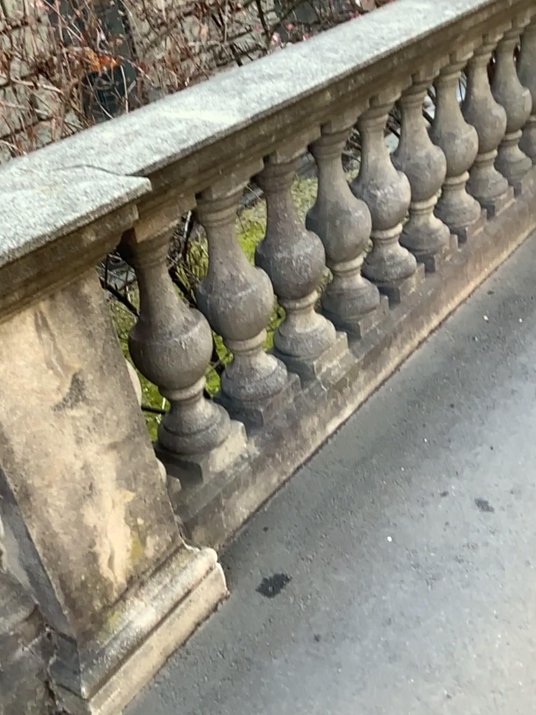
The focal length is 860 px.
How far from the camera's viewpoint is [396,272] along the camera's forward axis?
2.79m

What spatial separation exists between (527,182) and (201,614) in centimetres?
238

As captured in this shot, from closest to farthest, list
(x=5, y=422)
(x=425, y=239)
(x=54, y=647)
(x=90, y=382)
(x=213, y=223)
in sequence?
1. (x=5, y=422)
2. (x=90, y=382)
3. (x=54, y=647)
4. (x=213, y=223)
5. (x=425, y=239)

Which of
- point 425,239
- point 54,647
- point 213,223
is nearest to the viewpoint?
point 54,647

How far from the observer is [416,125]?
2804mm

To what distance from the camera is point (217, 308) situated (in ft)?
7.12

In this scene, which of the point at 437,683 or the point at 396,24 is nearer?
the point at 437,683

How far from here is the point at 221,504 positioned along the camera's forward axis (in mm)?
2232

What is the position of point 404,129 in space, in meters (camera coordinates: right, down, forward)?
(0.45, -0.74, 2.76)

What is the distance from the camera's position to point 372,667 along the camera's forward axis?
185 centimetres

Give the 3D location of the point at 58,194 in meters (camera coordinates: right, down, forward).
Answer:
(-0.38, -0.30, 1.57)

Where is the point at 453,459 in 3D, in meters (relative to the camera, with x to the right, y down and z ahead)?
(0.52, 0.28, 2.40)

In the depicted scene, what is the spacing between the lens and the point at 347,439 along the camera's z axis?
2.56 m

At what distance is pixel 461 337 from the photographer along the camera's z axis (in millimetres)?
2963

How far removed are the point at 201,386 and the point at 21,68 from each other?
0.96m

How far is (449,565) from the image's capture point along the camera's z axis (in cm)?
207

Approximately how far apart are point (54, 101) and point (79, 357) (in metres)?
0.90

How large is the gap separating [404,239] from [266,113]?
102cm

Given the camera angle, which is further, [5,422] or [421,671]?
[421,671]

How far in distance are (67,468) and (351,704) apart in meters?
0.75

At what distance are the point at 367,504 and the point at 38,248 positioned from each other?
4.04 feet

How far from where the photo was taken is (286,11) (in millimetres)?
3901
